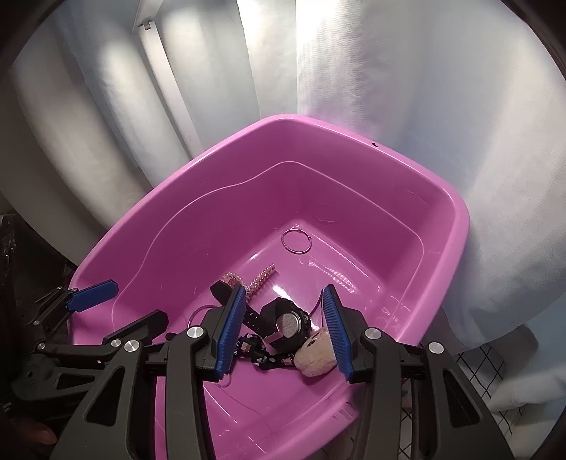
Depth to the spot at pixel (x=251, y=174), please. I need it in millimetres.
approximately 276mm
Quick one: the spot at pixel (x=348, y=232) nearer the lens than the spot at pixel (x=149, y=183)?
yes
Does the gap between the lens and the spot at pixel (x=252, y=222) exceed 800mm?
no
how far away is the spot at pixel (x=452, y=151) from the camera in this shot
I need it in millimetres.
approximately 163mm
Distance of the spot at pixel (x=209, y=390) from the lens in millimetres?
approximately 245mm
Range to the spot at pixel (x=421, y=332) in millimetres?
approximately 93mm
Distance between the spot at pixel (x=251, y=174) and the spot at pixel (x=348, y=232) please
I need it in millimetres.
approximately 152mm
